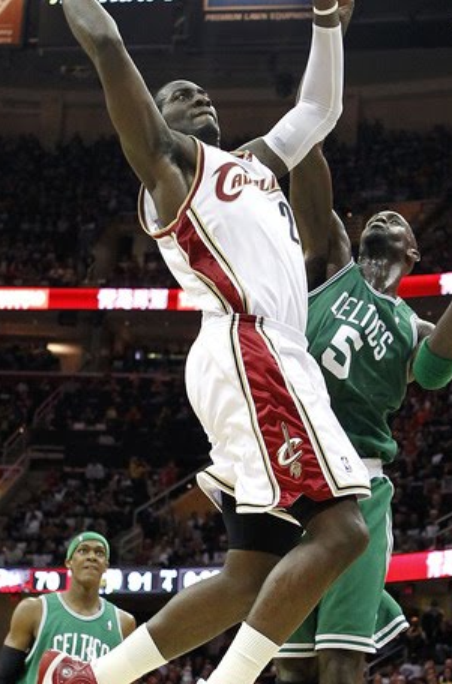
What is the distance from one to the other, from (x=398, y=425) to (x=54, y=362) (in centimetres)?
924

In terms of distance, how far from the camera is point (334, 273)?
18.9ft

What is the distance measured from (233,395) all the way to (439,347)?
125 cm

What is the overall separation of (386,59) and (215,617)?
110 feet

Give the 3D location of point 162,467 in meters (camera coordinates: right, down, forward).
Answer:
(-1.39, 2.77, 34.00)

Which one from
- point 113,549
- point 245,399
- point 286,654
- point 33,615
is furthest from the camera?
point 113,549

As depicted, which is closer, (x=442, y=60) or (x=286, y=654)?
(x=286, y=654)

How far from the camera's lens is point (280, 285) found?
4.69m

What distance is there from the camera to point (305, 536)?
14.5ft

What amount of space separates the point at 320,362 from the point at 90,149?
33.8 meters

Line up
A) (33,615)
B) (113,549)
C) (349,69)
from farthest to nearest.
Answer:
(349,69)
(113,549)
(33,615)

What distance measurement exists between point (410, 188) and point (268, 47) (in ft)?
24.6

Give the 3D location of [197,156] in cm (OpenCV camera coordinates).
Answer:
(-9, -56, 472)

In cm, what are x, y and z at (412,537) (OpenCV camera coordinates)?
(326, 343, 2670)

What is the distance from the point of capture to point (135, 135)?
4.63 m

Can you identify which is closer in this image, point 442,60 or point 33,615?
point 33,615

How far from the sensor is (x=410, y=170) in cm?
3486

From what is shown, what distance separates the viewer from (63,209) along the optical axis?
37.8 m

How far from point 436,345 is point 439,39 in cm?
2782

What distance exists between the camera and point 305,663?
525 cm

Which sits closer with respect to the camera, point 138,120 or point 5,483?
point 138,120

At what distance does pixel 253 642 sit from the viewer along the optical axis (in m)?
4.33

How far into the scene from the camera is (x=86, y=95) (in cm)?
3961
